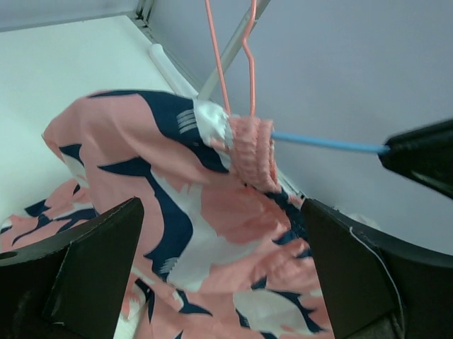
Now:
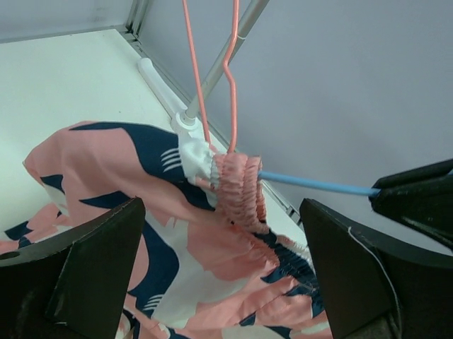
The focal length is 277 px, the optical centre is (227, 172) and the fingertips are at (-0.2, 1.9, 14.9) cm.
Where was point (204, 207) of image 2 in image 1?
[218, 169]
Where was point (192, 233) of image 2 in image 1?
[205, 197]
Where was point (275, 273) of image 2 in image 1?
[286, 236]
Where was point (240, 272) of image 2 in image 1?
[252, 234]
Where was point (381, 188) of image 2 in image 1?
[391, 145]
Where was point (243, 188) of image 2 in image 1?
[256, 147]
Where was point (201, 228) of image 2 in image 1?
[214, 191]
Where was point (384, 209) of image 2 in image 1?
[394, 165]
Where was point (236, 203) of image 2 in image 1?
[249, 161]
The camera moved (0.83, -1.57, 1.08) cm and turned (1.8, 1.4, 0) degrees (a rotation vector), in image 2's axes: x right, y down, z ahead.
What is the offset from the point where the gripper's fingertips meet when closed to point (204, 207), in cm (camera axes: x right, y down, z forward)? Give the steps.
Same point in image 1: (218, 169)
Lens distortion: small
With the camera's turn undone = (218, 169) rotated by (-1.8, -1.4, 0) degrees = (211, 178)
Disparity in y = 178 − 207 = -29 px
Pixels from centre = 178 − 172 = 6 px
Depth = (focal length × move down − pixels from centre × move ahead) ÷ disparity = (277 × (-1.57) − 6 × 1.08) ÷ (-29) = (-434.89 − 6.48) ÷ (-29) = -441.37 ÷ (-29) = 15.2 cm
Right of the camera = (x − centre x) × depth ÷ focal length = (204 − 227) × 15.2 ÷ 277 = -1.3 cm
Down from the camera = (y − centre y) × depth ÷ focal length = (207 − 172) × 15.2 ÷ 277 = 1.9 cm
From the fingertips = (right, down, depth) − fingertips = (-1.3, 1.9, 15.2) − (-0.2, 1.9, 14.9) = (-1.1, 0.0, 0.3) cm
Is that point where the fingertips would close? yes
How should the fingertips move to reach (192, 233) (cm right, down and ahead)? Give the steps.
Same point in image 1: (205, 197)
Lens distortion: small
With the camera's turn undone = (205, 197) rotated by (-1.8, -1.4, 0) degrees = (198, 206)
Disparity in y = 206 − 233 = -27 px
Pixels from centre = 206 − 172 = 34 px
Depth = (focal length × move down − pixels from centre × move ahead) ÷ disparity = (277 × (-1.57) − 34 × 1.08) ÷ (-27) = (-434.89 − 36.72) ÷ (-27) = -471.61 ÷ (-27) = 17.5 cm
Right of the camera = (x − centre x) × depth ÷ focal length = (192 − 227) × 17.5 ÷ 277 = -2.2 cm
Down from the camera = (y − centre y) × depth ÷ focal length = (233 − 172) × 17.5 ÷ 277 = 3.9 cm
From the fingertips = (right, down, depth) − fingertips = (-2.2, 3.9, 17.5) − (-0.2, 1.9, 14.9) = (-2.0, 2.0, 2.6) cm
Is that point where the fingertips would close? no
